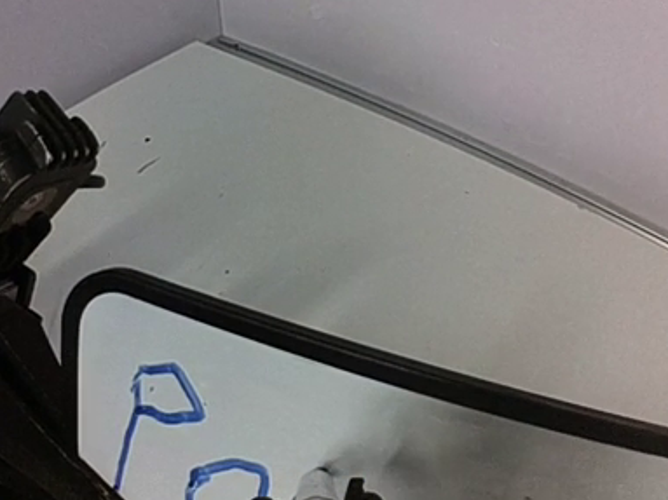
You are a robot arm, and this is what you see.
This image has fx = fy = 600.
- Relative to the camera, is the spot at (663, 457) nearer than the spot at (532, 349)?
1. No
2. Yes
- 2
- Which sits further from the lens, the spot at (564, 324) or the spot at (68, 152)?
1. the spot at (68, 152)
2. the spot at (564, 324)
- 2
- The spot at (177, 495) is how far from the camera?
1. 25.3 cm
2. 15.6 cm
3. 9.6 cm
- 2
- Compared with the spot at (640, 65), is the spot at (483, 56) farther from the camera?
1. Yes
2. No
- 1
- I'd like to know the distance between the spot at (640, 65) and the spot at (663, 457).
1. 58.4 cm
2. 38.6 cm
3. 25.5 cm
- 2
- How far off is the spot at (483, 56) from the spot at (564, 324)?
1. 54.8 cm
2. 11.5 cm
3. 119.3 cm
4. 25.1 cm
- 4
